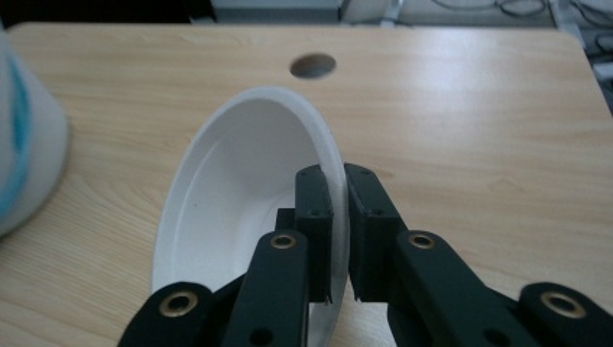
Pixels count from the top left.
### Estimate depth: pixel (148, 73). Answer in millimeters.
371

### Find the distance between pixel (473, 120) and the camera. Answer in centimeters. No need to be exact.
25

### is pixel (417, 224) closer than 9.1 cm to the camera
No

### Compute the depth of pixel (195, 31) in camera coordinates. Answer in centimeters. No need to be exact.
42

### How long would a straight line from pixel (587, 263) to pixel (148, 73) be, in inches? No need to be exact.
17

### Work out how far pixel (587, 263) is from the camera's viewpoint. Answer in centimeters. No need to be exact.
17

